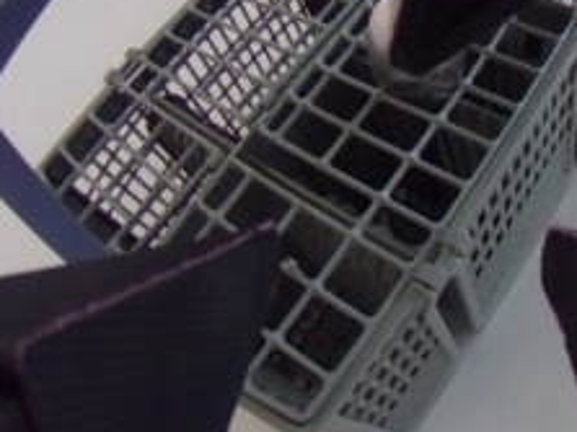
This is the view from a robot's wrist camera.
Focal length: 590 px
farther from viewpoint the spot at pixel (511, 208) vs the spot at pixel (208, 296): The spot at pixel (511, 208)
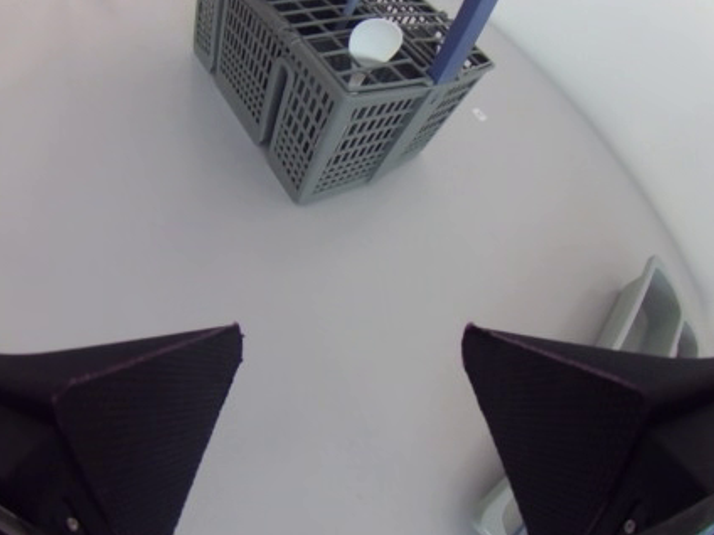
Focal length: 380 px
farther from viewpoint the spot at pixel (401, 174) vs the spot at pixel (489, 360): The spot at pixel (401, 174)
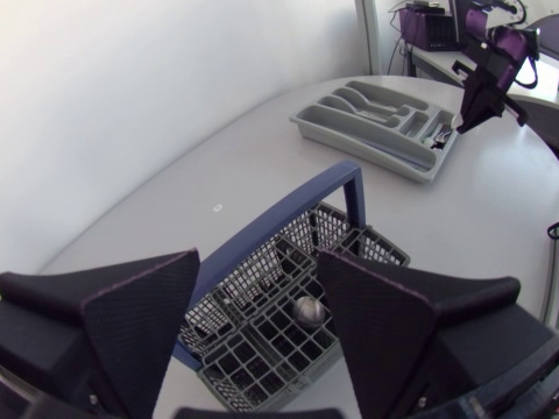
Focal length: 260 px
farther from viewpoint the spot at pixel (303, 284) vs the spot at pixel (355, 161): The spot at pixel (355, 161)
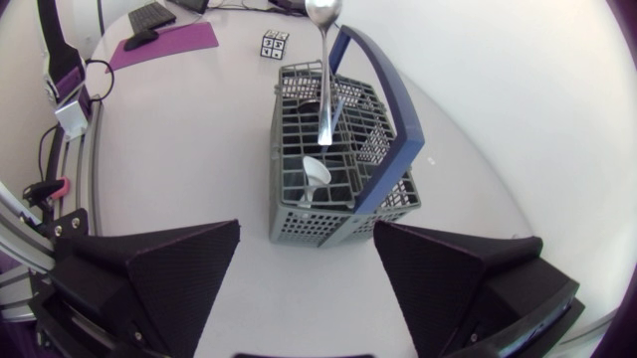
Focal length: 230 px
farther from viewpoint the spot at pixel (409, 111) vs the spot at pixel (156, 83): The spot at pixel (156, 83)
